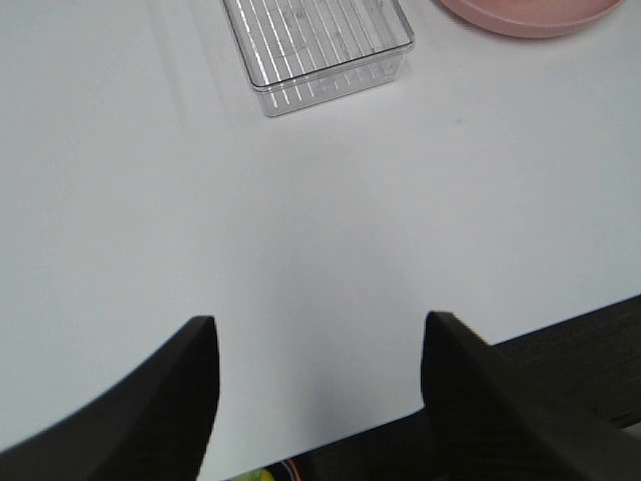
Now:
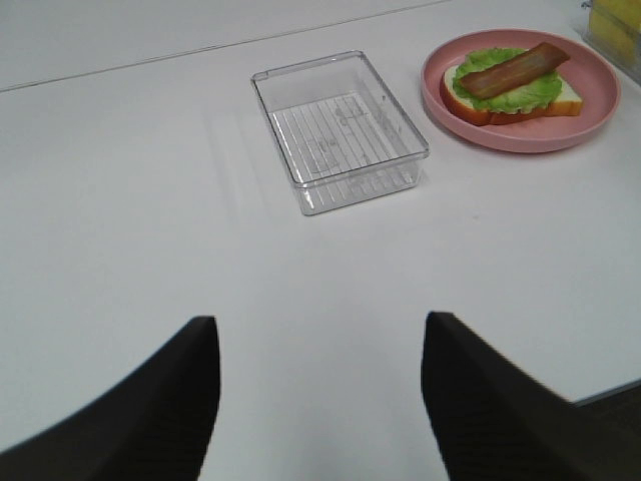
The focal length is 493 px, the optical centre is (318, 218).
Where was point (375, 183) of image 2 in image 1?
[350, 79]
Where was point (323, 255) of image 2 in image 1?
[289, 167]
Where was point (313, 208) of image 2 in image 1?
[277, 108]
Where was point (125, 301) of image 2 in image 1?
[70, 222]
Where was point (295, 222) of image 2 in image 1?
[255, 127]
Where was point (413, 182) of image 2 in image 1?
[394, 74]
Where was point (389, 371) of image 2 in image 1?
[357, 301]
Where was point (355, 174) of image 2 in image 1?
[327, 74]
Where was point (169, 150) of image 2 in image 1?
[98, 20]
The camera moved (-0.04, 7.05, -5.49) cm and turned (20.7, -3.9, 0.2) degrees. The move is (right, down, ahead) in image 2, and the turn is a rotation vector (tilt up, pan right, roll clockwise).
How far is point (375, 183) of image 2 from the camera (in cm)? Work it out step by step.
In image 1: (350, 79)
Lens distortion: small
With the camera's turn undone = (350, 79) rotated by (-20.7, 3.9, -0.2) degrees = (382, 260)
Disparity in y = 260 - 183 = 77 px
Pixels from centre = 260 - 218 = 42 px
Depth = (focal length × move down - pixels from centre × move ahead) / disparity = (493 × 7.05 - 42 × (-5.49)) / 77 = (3475.65 - (-230.58)) / 77 = 3706.23 / 77 = 48.1 cm
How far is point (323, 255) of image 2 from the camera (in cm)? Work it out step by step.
In image 1: (289, 167)
Lens distortion: small
With the camera's turn undone = (289, 167) rotated by (-20.7, 3.9, -0.2) degrees = (323, 348)
Disparity in y = 348 - 255 = 93 px
Pixels from centre = 348 - 218 = 130 px
Depth = (focal length × move down - pixels from centre × move ahead) / disparity = (493 × 7.05 - 130 × (-5.49)) / 93 = (3475.65 - (-713.7)) / 93 = 4189.35 / 93 = 45.0 cm
